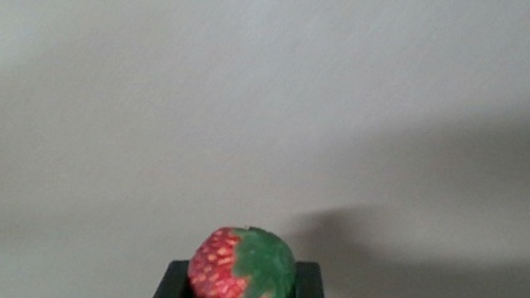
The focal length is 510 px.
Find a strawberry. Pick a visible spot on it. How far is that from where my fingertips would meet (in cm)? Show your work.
Where the fingertips would meet: pixel (246, 292), depth ≈ 16.4 cm
Strawberry: pixel (240, 284), depth ≈ 13.9 cm
Forward = object depth - fingertip depth = 13.9 - 16.4 = -2.5 cm
Right of the fingertips ≈ 0.0 cm
Down from the fingertips ≈ -1.1 cm
Total distance = √(forward² + right² + down²) = √((-2.5)² + 0.0² + (-1.1)²) = 2.7 cm
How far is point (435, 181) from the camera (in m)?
0.190
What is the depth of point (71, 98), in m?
0.235
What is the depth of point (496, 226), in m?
0.184
